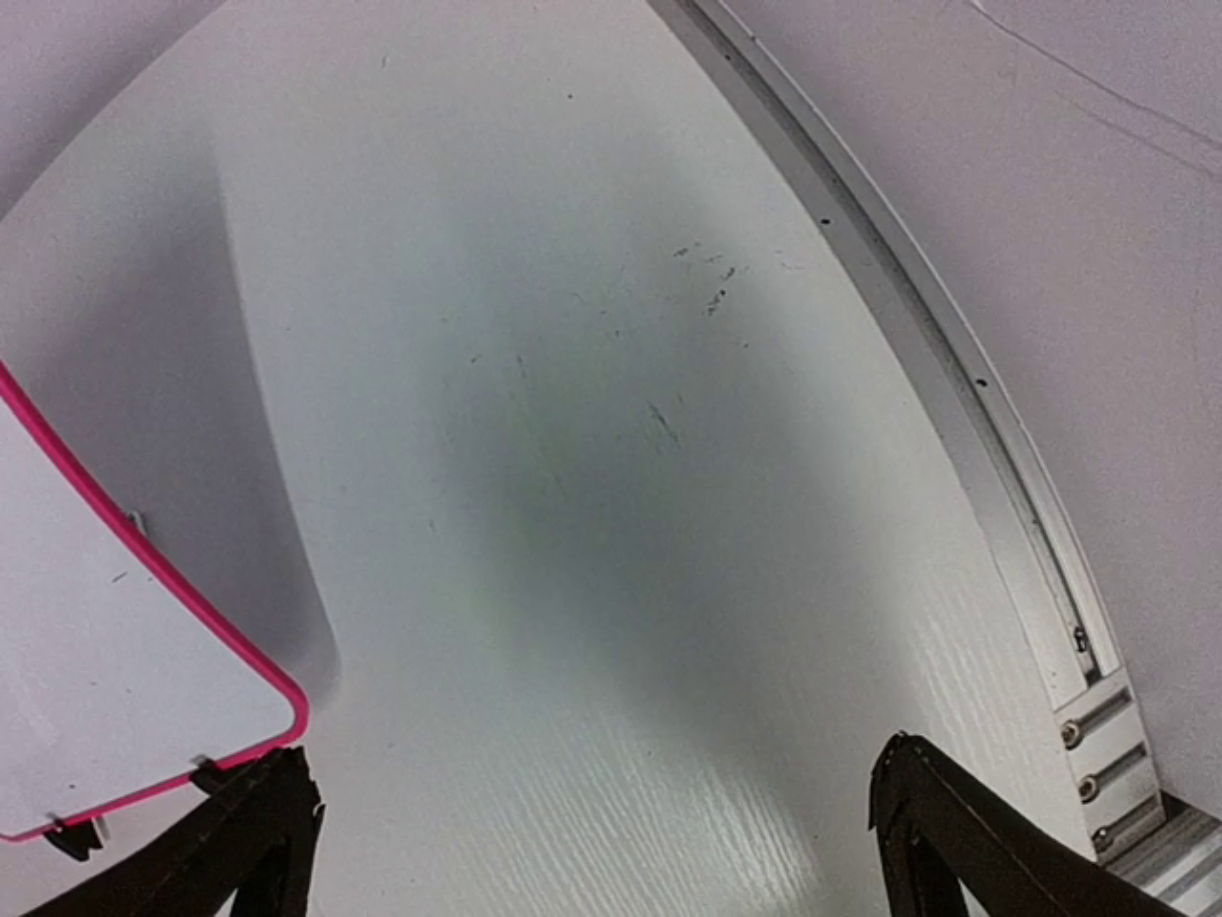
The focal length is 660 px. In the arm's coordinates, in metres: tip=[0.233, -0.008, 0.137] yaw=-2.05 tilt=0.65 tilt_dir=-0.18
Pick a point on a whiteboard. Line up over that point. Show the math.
Whiteboard: at (128, 682)
Going straight down, the gripper lands at: (681, 653)
Offset right in the picture ≈ -0.218 m
Offset up in the picture ≈ -0.021 m
Picture right, in the arm's axes = (cos(yaw), sin(yaw)) = (cos(-2.05), sin(-2.05)) = (-0.461, -0.887)
Picture up, in the arm's axes = (-sin(yaw), cos(yaw)) = (0.887, -0.461)
Move = offset right × picture right + offset up × picture up = -0.218 × (-0.461, -0.887) + (-0.021) × (0.887, -0.461) = (0.082, 0.203) m
Goal = tip + move = (0.233, -0.008) + (0.082, 0.203) = (0.315, 0.195) m
Distance to move = √(0.082² + 0.203²) = 0.219 m
Lined up to begin with (within 0.02 m)? 0.219 ≥ 0.02, so no
